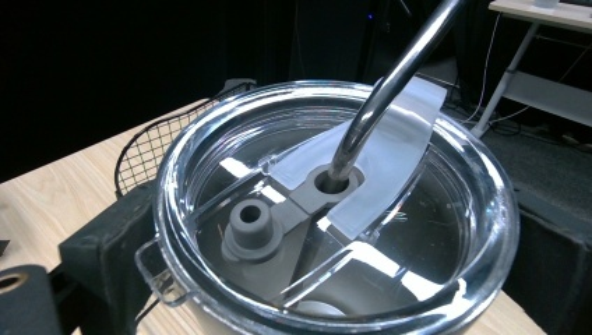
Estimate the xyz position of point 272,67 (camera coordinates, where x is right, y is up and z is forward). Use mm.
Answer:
(-124, 577, 1734)

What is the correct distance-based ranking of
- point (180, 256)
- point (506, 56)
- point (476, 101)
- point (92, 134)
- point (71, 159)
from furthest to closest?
1. point (476, 101)
2. point (506, 56)
3. point (92, 134)
4. point (71, 159)
5. point (180, 256)

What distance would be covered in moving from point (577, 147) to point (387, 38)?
4.165 feet

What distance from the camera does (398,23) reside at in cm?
158.1

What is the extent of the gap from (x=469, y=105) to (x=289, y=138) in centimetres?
213.3

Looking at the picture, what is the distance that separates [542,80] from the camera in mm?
1521

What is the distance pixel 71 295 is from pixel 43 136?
1.24 m

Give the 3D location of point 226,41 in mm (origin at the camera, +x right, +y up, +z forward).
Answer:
(-375, 704, 1671)

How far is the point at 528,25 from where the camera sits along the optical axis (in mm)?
1472

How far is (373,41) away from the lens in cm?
152.5

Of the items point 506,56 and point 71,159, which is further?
point 506,56

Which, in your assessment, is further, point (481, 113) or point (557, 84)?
point (481, 113)

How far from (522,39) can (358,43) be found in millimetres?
769

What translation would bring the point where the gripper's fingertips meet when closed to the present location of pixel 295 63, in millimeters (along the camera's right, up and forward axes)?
(-6, 600, 1595)

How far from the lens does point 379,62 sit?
1694mm

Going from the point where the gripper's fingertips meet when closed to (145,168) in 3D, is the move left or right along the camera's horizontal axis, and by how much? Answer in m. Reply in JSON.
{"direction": "left", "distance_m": 0.258}

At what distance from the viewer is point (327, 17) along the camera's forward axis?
1.50 meters

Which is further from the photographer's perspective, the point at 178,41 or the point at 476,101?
the point at 476,101

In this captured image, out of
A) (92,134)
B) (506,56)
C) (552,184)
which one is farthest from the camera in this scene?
(506,56)

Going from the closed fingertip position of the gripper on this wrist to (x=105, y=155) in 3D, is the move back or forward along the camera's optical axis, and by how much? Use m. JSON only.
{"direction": "forward", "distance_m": 0.413}

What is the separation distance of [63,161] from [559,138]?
92.51 inches

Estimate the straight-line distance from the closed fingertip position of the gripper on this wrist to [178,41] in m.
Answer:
1.39

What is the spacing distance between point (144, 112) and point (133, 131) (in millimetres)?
799

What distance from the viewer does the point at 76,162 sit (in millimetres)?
507

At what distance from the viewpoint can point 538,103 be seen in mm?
1577

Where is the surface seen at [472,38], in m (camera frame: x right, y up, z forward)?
(0.999, 0.731, 1.688)

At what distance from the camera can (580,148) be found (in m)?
1.73
